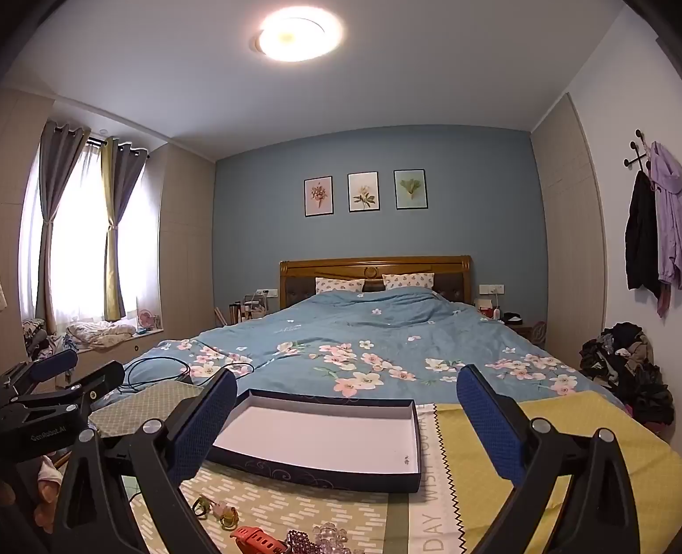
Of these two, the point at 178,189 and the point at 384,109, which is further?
the point at 178,189

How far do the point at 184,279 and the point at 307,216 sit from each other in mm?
1431

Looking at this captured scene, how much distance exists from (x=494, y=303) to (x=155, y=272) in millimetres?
3213

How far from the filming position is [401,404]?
394 millimetres

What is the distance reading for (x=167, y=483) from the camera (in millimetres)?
38

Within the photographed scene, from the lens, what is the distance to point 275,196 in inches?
107.90

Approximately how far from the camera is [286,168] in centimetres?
270.7

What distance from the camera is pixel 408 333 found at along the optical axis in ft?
4.290

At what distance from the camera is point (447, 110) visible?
6.632 feet

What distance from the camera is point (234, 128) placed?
2.242m

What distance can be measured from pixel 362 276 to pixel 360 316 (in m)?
0.788

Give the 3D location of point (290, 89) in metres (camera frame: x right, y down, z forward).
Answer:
(-0.406, -1.508, 1.765)

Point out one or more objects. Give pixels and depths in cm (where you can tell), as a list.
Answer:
- orange watch [264, 543]
- clear bead bracelet [332, 536]
- shallow dark-blue box [317, 472]: 23.3 cm
- yellow cloth [564, 426]

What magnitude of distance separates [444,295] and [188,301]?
2514 mm

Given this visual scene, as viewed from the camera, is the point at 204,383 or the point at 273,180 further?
the point at 273,180

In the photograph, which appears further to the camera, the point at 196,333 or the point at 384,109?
the point at 196,333

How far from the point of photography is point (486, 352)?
927mm

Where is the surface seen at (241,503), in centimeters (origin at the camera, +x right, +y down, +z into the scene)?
(-10.8, 23.8, 19.7)
